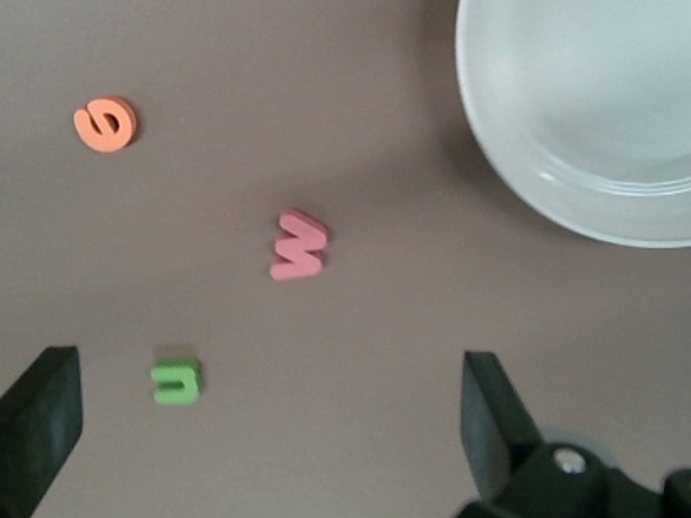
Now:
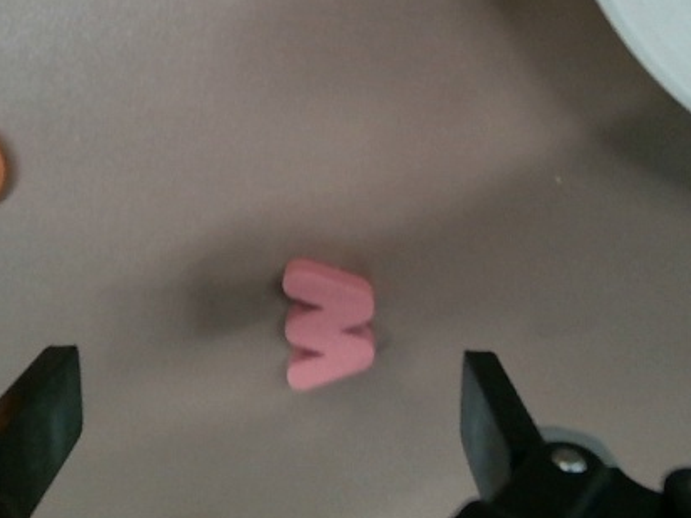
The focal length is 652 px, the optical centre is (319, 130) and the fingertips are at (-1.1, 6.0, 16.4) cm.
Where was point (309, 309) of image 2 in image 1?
[290, 236]
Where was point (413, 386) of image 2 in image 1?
[341, 287]
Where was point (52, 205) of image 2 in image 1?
[162, 150]
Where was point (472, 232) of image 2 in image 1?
[387, 210]
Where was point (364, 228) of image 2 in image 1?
[329, 198]
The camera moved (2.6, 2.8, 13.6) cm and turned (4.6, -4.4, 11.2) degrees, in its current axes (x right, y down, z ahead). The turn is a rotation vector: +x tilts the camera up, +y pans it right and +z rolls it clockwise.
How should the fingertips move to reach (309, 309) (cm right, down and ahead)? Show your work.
In image 1: (290, 236)
Lens distortion: small
With the camera's turn undone = (290, 236) rotated by (-4.6, 4.4, -11.2) degrees = (366, 289)
Shift in x = 366 - 309 = 57 px
Pixels from centre = 366 - 319 = 47 px
Depth = (focal length × move right - pixels from centre × move ahead) / shift = (652 × 2.6 - 47 × 13.6) / 57 = (1695.2 - 639.2) / 57 = 1056 / 57 = 18.5 cm
Right of the camera = (x - centre x) × depth / focal length = (309 - 319) × 18.5 / 652 = -0.3 cm
Down from the camera = (y - centre y) × depth / focal length = (309 - 130) × 18.5 / 652 = 5.1 cm
From the fingertips = (right, down, depth) - fingertips = (-0.3, 5.1, 18.5) - (-1.1, 6.0, 16.4) = (0.8, -0.9, 2.1) cm
Would the fingertips close on that exact spot? no
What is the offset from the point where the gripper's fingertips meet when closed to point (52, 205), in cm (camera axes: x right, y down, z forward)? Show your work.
In image 1: (162, 150)
Lens distortion: small
With the camera's turn undone = (162, 150) rotated by (-4.6, 4.4, -11.2) degrees = (225, 227)
Shift in x = 225 - 52 = 173 px
Pixels from centre = 225 - 319 = -94 px
Depth = (focal length × move right - pixels from centre × move ahead) / shift = (652 × 2.6 - (-94) × 13.6) / 173 = (1695.2 - (-1278.4)) / 173 = 2973.6 / 173 = 17.2 cm
Right of the camera = (x - centre x) × depth / focal length = (52 - 319) × 17.2 / 652 = -7.0 cm
Down from the camera = (y - centre y) × depth / focal length = (205 - 130) × 17.2 / 652 = 2.0 cm
From the fingertips = (right, down, depth) - fingertips = (-7.0, 2.0, 17.2) - (-1.1, 6.0, 16.4) = (-5.9, -4.0, 0.8) cm
Would the fingertips close on that exact spot? no
